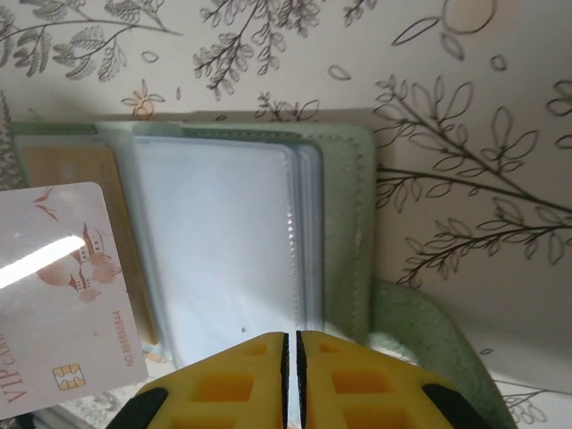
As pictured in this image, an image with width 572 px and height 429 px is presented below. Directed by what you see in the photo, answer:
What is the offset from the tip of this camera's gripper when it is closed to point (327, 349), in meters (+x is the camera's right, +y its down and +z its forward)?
(0.008, -0.005, -0.014)

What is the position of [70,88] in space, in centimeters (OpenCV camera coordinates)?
(-8.1, -4.7, 12.8)

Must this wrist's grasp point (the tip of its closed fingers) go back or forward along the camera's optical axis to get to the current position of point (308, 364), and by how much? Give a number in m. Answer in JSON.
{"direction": "back", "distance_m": 0.022}

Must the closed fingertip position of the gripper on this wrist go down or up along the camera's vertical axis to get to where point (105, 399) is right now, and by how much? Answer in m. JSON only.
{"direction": "down", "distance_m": 0.081}

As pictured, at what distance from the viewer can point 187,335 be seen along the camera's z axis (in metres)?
0.136

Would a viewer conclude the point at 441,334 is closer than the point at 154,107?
Yes

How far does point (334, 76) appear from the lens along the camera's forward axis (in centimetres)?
8.2

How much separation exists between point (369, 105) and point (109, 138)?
3.56 inches

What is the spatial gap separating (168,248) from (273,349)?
0.196ft

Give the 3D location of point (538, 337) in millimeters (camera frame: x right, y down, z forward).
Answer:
(58, 29, 81)

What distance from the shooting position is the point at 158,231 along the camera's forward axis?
0.120m

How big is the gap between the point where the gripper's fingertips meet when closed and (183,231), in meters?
0.050

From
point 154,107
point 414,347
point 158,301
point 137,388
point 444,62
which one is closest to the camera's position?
point 444,62

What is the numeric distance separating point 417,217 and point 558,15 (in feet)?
0.149

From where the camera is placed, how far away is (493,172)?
7.3 cm

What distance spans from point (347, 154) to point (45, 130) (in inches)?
5.18

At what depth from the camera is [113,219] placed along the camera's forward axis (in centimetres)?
12.8

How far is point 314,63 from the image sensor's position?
83 mm

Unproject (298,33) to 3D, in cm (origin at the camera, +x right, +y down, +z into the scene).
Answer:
(0.2, -4.3, 8.2)

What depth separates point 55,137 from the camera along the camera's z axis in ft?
0.432

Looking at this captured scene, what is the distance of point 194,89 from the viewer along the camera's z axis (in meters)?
0.102

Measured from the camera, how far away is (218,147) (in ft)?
0.304

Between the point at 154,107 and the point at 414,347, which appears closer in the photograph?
the point at 414,347

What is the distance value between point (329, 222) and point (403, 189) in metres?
0.019

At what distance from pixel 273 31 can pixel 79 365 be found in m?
0.129

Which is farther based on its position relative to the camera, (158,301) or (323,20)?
(158,301)

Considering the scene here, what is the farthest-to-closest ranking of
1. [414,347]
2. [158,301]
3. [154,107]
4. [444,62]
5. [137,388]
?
[137,388] > [158,301] > [154,107] > [414,347] > [444,62]
